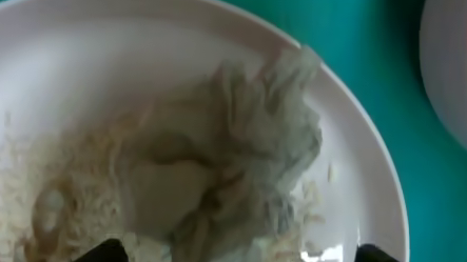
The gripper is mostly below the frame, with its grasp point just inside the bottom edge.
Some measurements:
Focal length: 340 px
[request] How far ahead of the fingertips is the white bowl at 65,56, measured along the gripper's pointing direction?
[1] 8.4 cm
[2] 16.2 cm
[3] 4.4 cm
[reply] 3
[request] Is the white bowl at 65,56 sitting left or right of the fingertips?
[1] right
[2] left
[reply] 2
